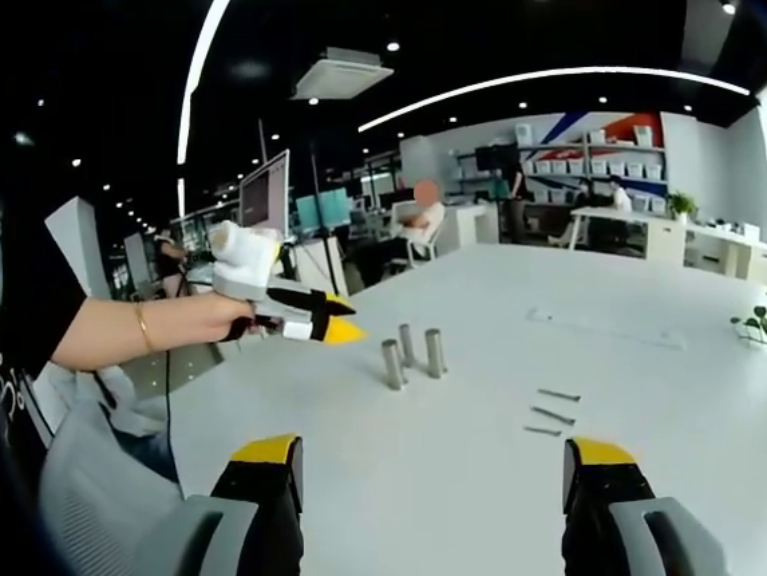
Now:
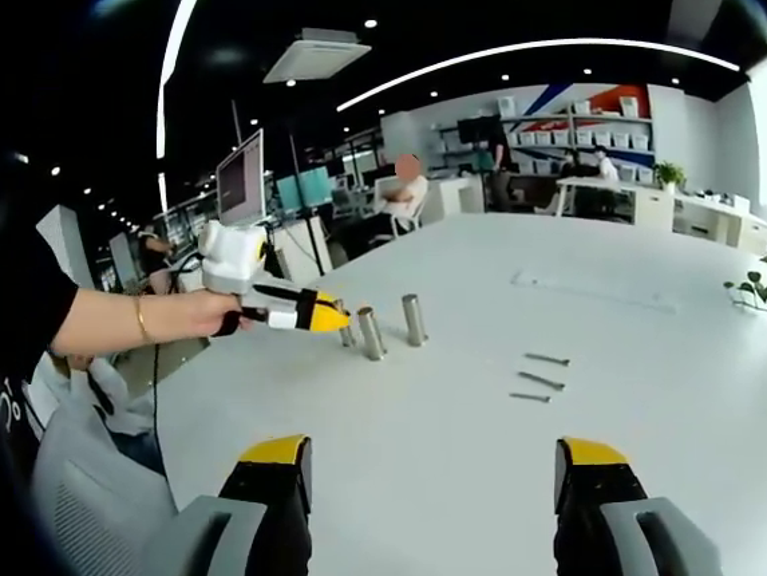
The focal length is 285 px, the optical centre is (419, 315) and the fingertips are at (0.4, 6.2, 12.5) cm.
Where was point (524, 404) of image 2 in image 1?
[536, 438]
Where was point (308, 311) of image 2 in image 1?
[323, 322]
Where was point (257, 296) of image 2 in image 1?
[272, 305]
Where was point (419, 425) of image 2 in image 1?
[436, 453]
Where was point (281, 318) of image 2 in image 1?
[296, 328]
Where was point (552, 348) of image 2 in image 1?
[564, 385]
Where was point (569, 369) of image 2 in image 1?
[580, 404]
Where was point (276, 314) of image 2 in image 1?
[291, 324]
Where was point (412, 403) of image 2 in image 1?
[430, 433]
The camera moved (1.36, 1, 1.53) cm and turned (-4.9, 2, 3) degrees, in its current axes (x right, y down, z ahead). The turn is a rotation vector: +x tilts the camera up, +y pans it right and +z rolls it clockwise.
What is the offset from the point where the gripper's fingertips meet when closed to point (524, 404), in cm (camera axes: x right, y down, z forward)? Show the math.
Match in image 1: (536, 438)
Lens distortion: too large to triangulate
Depth by eye: about 24.5 cm
Right of the camera: about 9.8 cm
Down from the camera: about 8.3 cm
Offset = (right, down, depth) - fingertips = (9.8, 8.3, 24.5) - (0.4, 6.2, 12.5) = (9.4, 2.1, 12.0) cm
Would closing now pinch that exact spot? no
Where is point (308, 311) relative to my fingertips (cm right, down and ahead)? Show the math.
Match in image 1: (323, 322)
Lens distortion: too large to triangulate
Depth by eye: about 30.0 cm
Right of the camera: about -12.4 cm
Down from the camera: about -0.5 cm
Offset = (right, down, depth) - fingertips = (-12.4, -0.5, 30.0) - (0.4, 6.2, 12.5) = (-12.8, -6.7, 17.5) cm
Would closing now pinch that exact spot? no
